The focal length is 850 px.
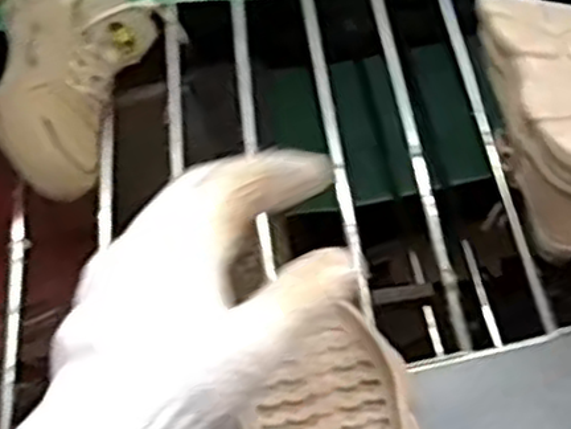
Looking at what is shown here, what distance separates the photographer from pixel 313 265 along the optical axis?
0.379 meters

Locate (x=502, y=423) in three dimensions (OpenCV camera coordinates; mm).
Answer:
(148, 143, 560)

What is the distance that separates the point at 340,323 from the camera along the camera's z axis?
1.990 ft

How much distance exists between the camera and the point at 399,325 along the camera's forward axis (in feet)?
4.198

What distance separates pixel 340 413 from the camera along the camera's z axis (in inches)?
23.13

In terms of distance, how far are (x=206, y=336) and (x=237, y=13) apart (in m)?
0.649

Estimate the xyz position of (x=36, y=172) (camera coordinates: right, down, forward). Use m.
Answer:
(-0.204, -0.032, 0.801)

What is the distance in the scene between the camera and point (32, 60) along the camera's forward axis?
85.7 centimetres

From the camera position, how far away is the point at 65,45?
0.857 metres

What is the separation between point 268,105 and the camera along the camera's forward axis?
1.196m

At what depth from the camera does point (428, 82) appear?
1.221 m

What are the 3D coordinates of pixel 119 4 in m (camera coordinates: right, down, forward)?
(-0.146, -0.193, 0.872)

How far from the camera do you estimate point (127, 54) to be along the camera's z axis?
34.27 inches
